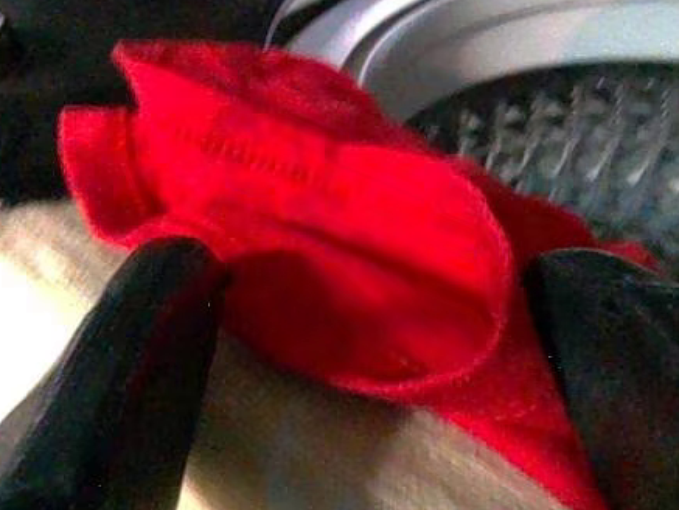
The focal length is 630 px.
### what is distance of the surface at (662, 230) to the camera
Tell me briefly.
18.8 inches from the camera.

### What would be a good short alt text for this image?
Red cloth between black gripper fingers beside a laundry drum

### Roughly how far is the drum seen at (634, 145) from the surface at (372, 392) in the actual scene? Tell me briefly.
16.8 inches

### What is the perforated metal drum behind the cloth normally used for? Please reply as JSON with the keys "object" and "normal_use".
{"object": "perforated metal drum", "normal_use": "holding and tumbling laundry in a washing machine or dryer"}

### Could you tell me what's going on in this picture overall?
A bright red piece of fabric is in front of two black gripper fingers, which come in from the lower left and right. Behind it is a rounded silvery rim with a perforated metal drum, like that of a washing machine or dryer. A beige surface lies below, and the picture is rather blurry.

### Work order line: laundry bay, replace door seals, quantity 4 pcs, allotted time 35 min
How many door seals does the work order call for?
4 pcs

